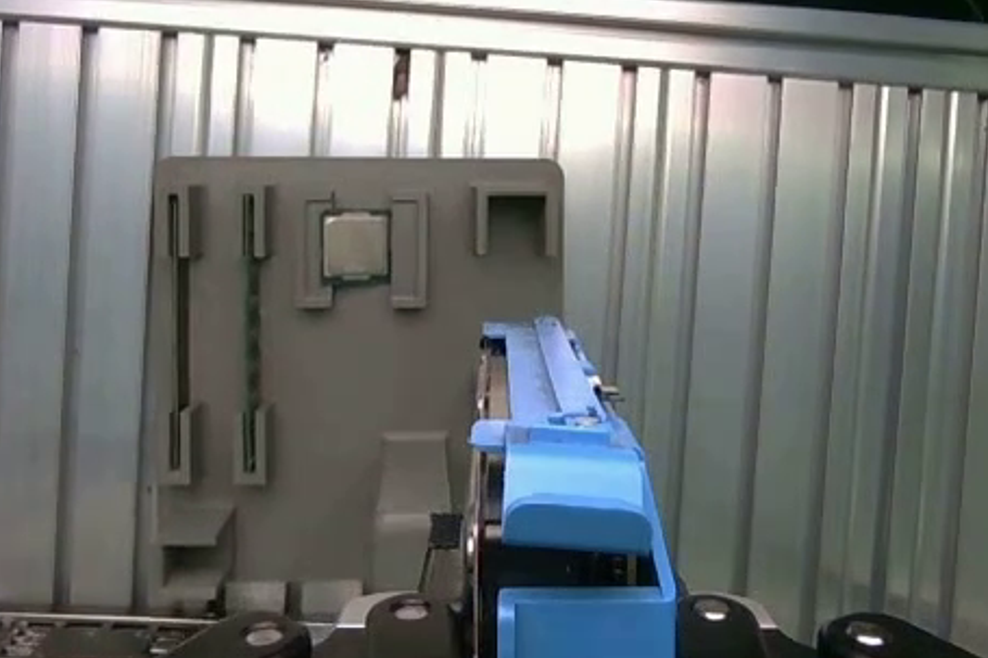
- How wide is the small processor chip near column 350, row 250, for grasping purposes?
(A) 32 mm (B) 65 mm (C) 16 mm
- A
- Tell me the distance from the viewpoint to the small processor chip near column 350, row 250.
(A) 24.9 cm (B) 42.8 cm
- B
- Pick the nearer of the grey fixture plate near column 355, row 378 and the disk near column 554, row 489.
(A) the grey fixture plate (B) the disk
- B
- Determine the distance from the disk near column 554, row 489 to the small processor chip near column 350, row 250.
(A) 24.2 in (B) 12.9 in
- B
